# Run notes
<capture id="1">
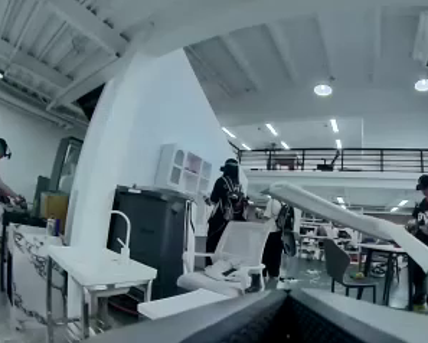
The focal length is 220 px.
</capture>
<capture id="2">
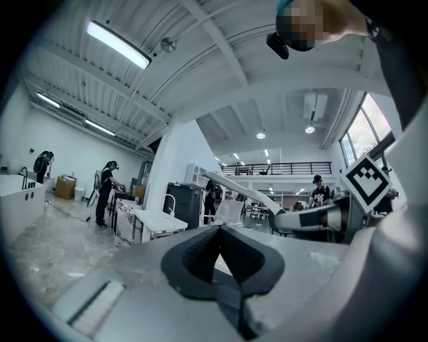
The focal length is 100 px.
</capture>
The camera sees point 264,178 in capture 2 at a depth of 581 centimetres.
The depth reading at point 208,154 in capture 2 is 431 centimetres.
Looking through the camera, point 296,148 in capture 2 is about 560 centimetres away.
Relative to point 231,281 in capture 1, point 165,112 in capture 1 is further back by 207 centimetres.
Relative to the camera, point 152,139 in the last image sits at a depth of 292 centimetres.
